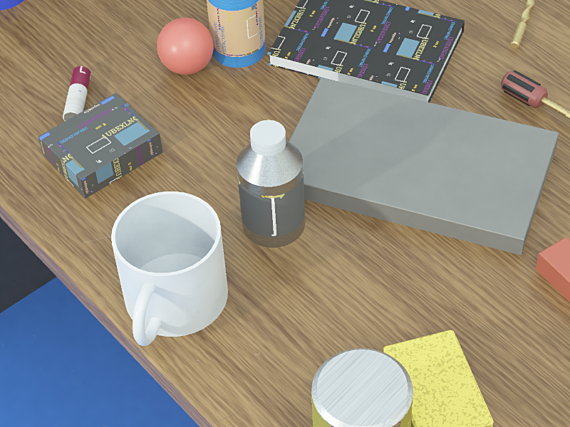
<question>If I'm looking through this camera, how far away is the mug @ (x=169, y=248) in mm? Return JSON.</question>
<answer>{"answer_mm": 1165}</answer>
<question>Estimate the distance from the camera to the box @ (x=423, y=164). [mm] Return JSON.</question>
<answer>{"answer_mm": 1205}</answer>
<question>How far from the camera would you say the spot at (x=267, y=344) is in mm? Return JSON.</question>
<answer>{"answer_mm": 1109}</answer>
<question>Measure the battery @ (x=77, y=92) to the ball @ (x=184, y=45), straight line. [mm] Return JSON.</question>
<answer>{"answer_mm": 116}</answer>
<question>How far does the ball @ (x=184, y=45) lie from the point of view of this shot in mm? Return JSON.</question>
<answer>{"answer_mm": 1285}</answer>
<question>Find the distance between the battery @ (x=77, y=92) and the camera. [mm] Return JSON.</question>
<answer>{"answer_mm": 1291}</answer>
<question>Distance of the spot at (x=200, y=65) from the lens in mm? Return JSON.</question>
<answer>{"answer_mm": 1302}</answer>
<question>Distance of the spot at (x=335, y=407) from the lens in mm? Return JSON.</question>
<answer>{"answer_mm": 939}</answer>
